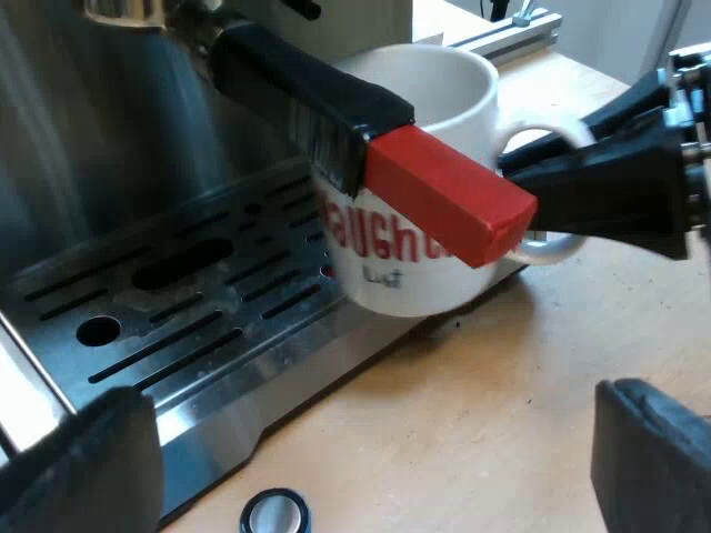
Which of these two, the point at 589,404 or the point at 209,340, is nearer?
the point at 209,340

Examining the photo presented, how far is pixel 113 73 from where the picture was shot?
0.991 ft

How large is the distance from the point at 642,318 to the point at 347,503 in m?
0.229

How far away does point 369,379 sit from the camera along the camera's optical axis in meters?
0.375

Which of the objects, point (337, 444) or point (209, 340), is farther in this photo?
point (337, 444)

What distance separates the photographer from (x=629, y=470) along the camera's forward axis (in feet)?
0.360

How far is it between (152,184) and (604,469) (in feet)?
0.973

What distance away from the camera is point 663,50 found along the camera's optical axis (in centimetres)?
132.2

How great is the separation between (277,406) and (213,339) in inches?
1.71

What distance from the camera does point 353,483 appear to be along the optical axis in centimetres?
32.7

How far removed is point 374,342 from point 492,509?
9.9cm

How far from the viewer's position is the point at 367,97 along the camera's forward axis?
19.8cm

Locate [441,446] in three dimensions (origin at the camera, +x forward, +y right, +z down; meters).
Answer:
(0.346, 0.039, 0.084)

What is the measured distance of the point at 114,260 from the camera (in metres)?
0.345

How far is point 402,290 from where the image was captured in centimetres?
29.4

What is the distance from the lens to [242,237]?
36.8cm

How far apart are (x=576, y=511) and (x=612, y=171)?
6.72 inches

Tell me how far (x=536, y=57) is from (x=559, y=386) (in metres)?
0.442

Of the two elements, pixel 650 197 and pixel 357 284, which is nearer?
pixel 650 197

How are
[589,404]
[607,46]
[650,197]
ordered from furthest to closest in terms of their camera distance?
1. [607,46]
2. [589,404]
3. [650,197]

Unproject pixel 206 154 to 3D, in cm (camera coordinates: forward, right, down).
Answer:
(37.2, -8.7, -7.1)

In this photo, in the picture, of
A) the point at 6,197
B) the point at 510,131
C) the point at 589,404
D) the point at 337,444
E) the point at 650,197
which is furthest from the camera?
the point at 589,404

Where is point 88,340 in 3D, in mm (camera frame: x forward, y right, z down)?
(310, -126, 26)
